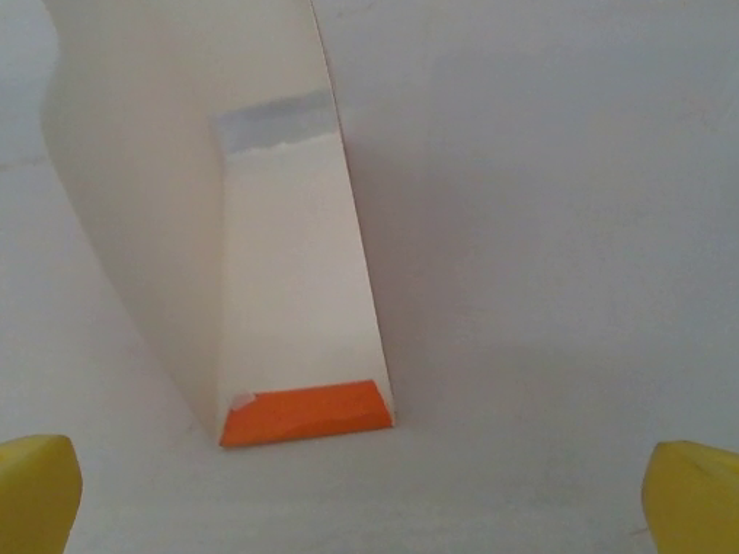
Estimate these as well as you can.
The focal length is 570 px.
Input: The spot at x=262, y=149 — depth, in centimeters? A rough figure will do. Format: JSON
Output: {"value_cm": 24}
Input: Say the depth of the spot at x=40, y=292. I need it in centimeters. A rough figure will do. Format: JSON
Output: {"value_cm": 21}
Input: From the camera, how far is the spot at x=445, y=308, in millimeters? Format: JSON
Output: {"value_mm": 195}
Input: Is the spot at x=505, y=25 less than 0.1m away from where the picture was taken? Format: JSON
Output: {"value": false}
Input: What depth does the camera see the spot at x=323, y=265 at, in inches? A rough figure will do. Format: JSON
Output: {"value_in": 8}
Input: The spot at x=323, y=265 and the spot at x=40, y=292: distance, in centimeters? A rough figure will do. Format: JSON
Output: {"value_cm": 10}
